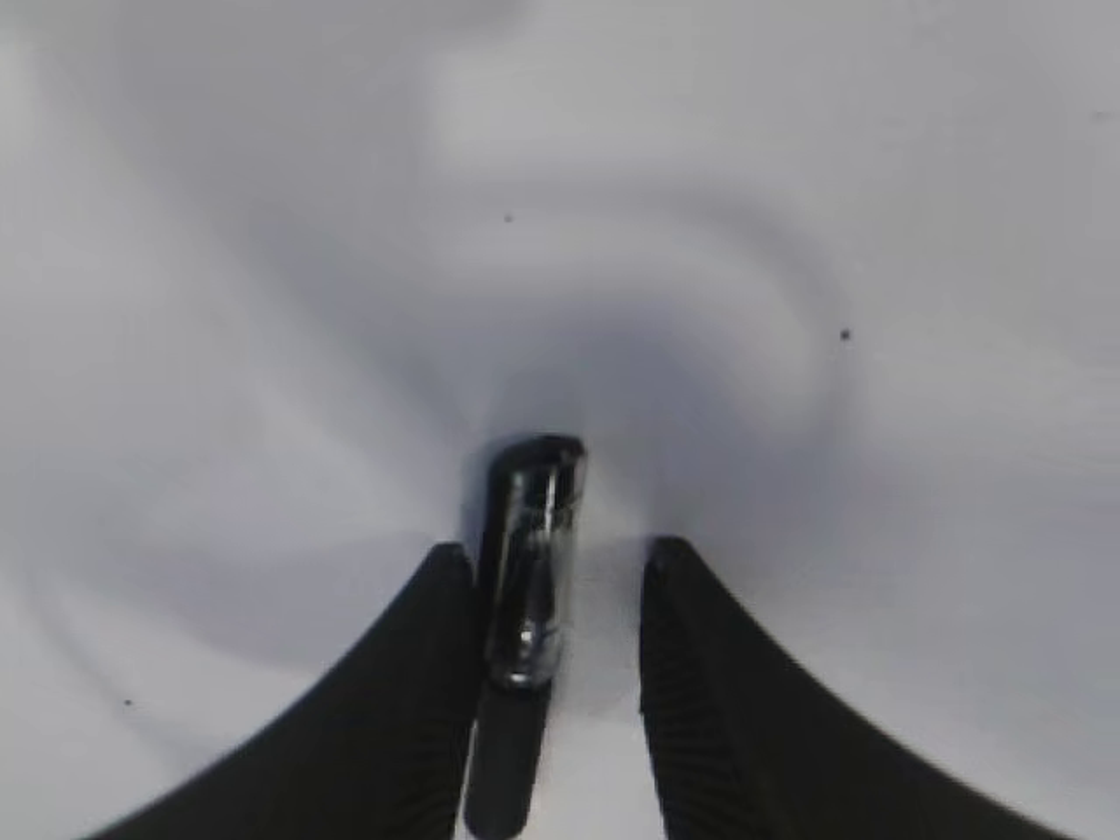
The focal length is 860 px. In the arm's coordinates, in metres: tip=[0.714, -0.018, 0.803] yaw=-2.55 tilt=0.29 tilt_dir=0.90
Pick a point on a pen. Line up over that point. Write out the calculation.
Pen: pixel (531, 588)
Spot straight below the gripper: (555, 567)
Gap right in the image ≈ -0.001 m
Gap up in the image ≈ 0.004 m
Image right, in the arm's axes = (cos(yaw), sin(yaw)) = (cos(-2.55), sin(-2.55)) = (-0.830, -0.558)
Image up, in the arm's axes = (-sin(yaw), cos(yaw)) = (0.558, -0.830)
Move = gap right × image right + gap up × image up = -0.001 × (-0.830, -0.558) + 0.004 × (0.558, -0.830) = (0.003, -0.003) m
Goal = tip + move = (0.714, -0.018) + (0.003, -0.003) = (0.717, -0.021) m
Distance to move = √(0.003² + (-0.003)²) = 0.004 m
Lined up to begin with (within 0.02 m)? 0.004 < 0.02, so yes
